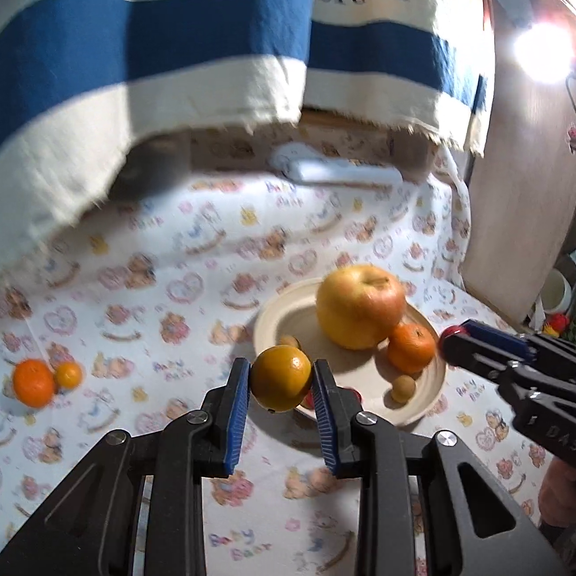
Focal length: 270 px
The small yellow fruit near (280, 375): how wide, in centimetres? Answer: 2.7 centimetres
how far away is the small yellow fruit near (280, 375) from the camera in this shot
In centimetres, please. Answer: 11.0 centimetres
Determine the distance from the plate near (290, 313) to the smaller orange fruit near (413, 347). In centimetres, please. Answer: 13.7 centimetres
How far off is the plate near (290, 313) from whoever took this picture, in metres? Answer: 0.301 metres
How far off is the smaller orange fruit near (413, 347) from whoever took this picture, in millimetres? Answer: 230 millimetres
